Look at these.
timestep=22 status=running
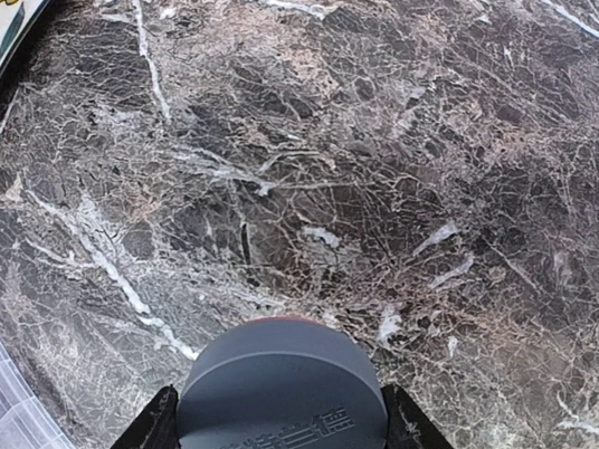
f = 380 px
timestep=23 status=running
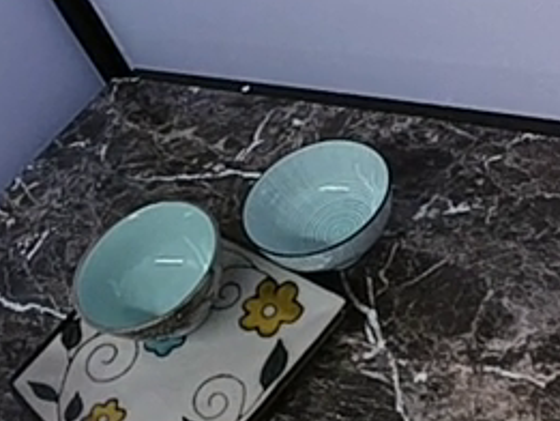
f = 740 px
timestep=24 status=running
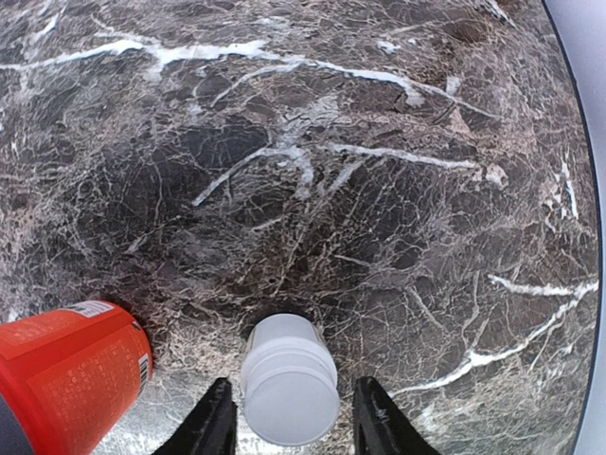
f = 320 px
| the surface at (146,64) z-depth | 14.2 centimeters |
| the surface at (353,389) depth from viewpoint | 14.4 centimeters |
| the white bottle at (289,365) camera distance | 8.5 centimeters |
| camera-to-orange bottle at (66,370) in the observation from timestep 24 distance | 7.2 centimeters |
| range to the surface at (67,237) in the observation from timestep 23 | 70.7 centimeters |
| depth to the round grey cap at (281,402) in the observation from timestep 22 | 7.8 centimeters |
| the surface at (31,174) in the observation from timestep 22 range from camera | 16.6 centimeters |
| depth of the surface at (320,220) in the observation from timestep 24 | 14.6 centimeters |
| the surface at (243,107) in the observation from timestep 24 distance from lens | 14.5 centimeters |
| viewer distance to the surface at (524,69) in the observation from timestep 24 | 16.2 centimeters |
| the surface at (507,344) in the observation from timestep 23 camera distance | 44.9 centimeters |
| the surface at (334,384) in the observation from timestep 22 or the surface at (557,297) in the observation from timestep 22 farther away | the surface at (557,297) in the observation from timestep 22 |
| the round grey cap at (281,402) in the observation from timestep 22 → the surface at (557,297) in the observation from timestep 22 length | 14.6 centimeters |
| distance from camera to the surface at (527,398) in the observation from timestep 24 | 15.3 centimeters |
